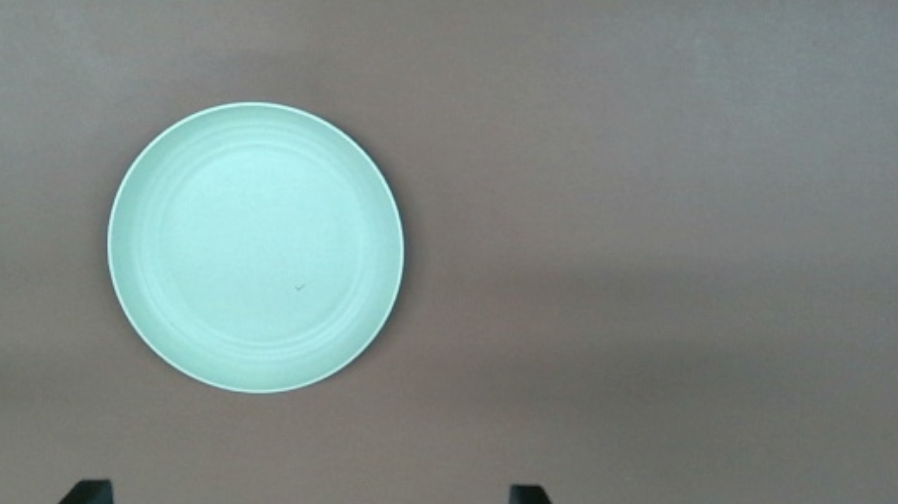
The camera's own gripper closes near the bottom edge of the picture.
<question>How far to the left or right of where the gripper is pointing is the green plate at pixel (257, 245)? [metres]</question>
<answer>Left 0.068 metres.</answer>
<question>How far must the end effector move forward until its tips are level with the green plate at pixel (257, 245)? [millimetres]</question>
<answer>About 376 millimetres.</answer>
